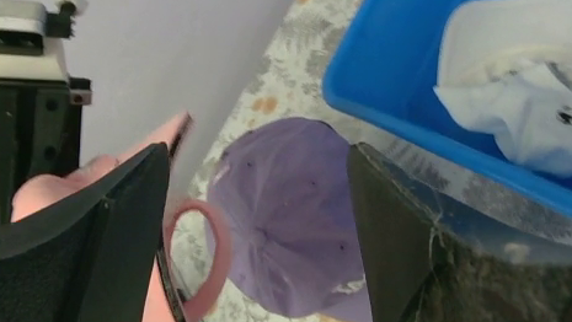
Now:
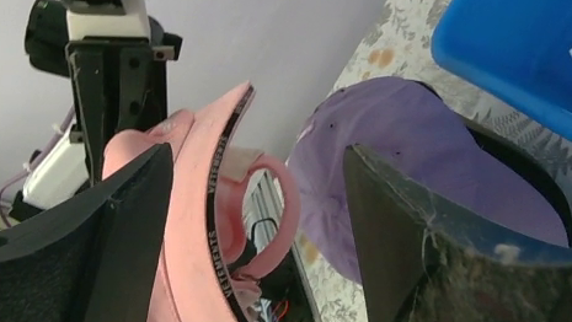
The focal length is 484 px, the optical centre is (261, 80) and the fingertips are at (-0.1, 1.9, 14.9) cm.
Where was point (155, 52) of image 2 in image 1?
[73, 95]
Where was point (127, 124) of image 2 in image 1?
[41, 170]
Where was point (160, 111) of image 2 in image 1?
[74, 159]
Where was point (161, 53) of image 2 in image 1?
[79, 97]
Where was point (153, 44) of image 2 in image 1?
[70, 88]
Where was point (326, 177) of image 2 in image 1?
[250, 212]
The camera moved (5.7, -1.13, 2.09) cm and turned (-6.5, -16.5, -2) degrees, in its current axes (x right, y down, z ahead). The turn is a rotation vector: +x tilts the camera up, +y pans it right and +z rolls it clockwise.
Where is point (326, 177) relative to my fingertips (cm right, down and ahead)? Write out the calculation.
In image 1: (250, 212)
Lens distortion: small
Corrected for the turn = (250, 212) rotated by (6.5, 16.5, 2) degrees = (387, 160)
Shift in x = 387 - 326 = 61 px
Pixels from centre = 387 - 261 = 126 px
Depth = (focal length * move right - pixels from centre * move ahead) / shift = (484 * 5.7 - 126 * 2.09) / 61 = (2758.8 - 263.34) / 61 = 2495.46 / 61 = 40.9 cm
Right of the camera = (x - centre x) * depth / focal length = (326 - 261) * 40.9 / 484 = 5.5 cm
Down from the camera = (y - centre y) * depth / focal length = (177 - 80) * 40.9 / 484 = 8.2 cm
Offset = (right, down, depth) - fingertips = (5.5, 8.2, 40.9) - (-0.1, 1.9, 14.9) = (5.6, 6.3, 26.0) cm
If I closed now, would that point be between the fingertips? no
